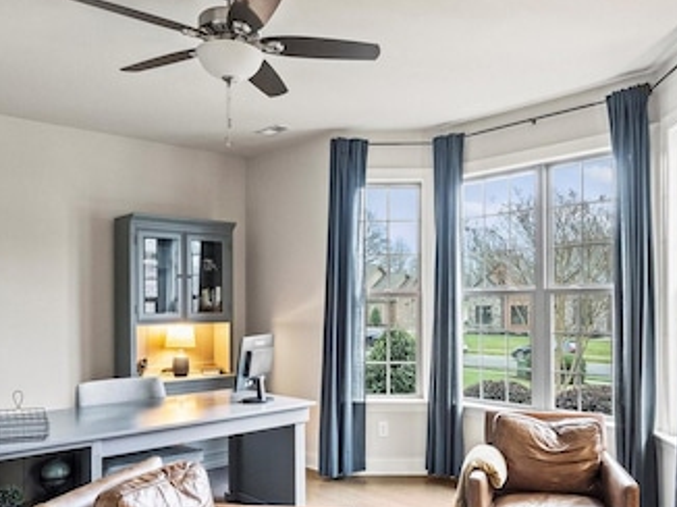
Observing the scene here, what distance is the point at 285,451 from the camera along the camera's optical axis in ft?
12.4

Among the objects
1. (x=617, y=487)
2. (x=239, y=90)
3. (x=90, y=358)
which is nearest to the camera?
(x=617, y=487)

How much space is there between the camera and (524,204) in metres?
4.70

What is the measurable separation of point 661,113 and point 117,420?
357cm

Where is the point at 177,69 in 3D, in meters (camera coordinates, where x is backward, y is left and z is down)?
(-3.98, 0.95, -1.08)

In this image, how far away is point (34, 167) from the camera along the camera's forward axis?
198 inches

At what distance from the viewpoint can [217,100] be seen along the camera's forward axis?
14.9 feet

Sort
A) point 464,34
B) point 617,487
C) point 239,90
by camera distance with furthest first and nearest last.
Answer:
point 239,90 > point 464,34 > point 617,487

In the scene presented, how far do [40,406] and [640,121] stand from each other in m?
4.74

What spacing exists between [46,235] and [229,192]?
1.69 meters

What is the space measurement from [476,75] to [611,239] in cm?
141

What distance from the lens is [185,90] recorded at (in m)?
4.33

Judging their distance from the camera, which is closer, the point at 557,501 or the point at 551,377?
the point at 557,501

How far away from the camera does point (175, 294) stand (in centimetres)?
539

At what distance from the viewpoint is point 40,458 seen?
310cm

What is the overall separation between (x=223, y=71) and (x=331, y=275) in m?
2.52

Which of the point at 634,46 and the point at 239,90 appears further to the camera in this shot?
the point at 239,90

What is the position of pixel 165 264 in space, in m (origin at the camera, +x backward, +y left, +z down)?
(-5.38, 1.44, 0.12)

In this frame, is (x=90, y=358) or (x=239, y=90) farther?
(x=90, y=358)

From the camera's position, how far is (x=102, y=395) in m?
3.69

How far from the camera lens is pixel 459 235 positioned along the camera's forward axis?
490 cm

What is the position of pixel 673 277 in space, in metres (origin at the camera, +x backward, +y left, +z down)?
(-3.68, -2.03, 0.15)

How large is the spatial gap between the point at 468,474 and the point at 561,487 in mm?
593
